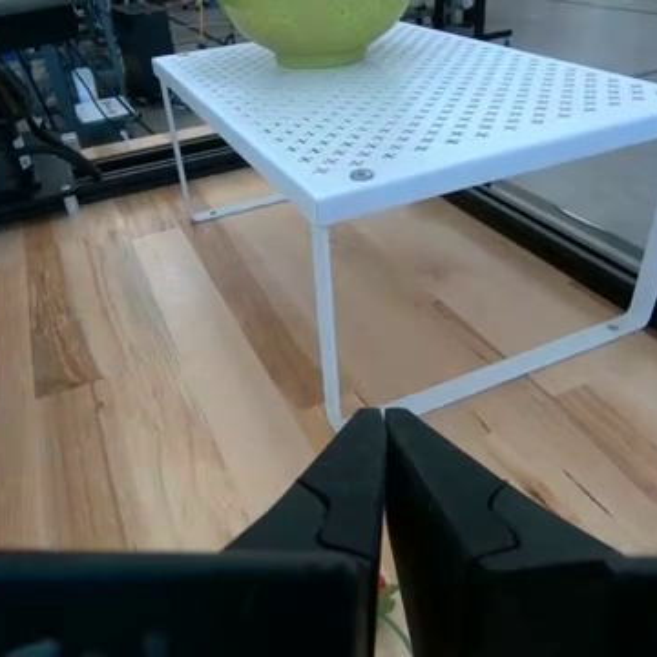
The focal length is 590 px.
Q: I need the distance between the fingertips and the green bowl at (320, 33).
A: 13.0 inches
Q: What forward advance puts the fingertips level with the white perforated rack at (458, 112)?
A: 8.8 inches
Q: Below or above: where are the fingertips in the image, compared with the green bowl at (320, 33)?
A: Below
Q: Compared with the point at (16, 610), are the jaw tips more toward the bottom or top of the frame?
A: Top
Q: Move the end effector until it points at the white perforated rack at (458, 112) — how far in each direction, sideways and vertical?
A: Right 2.2 inches; up 2.1 inches
